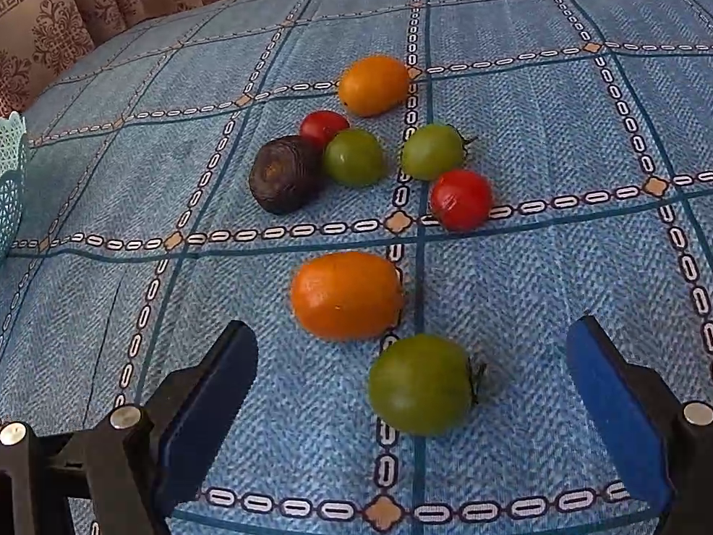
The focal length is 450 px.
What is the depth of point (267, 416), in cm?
15.0
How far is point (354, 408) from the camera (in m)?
0.150
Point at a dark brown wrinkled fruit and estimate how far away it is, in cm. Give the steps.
Pixel: (285, 180)
Edge pixels: (283, 136), (288, 213)
Size in the image = sqrt((288 - 283)^2 + (213 - 136)^2) = 77 px
Physical size ≈ 3.9 cm
Depth = focal length * physical size / size in the image = 450 * 3.9 / 77 = 22.8 cm
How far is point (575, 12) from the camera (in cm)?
31.8
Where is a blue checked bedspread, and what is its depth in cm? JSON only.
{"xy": [682, 190], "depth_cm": 18.6}
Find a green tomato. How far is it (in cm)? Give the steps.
Pixel: (353, 158)
Edge pixels: (324, 167), (382, 150)
Size in the image = sqrt((382 - 324)^2 + (167 - 150)^2) = 60 px
Physical size ≈ 3.0 cm
Depth = focal length * physical size / size in the image = 450 * 3.0 / 60 = 22.5 cm
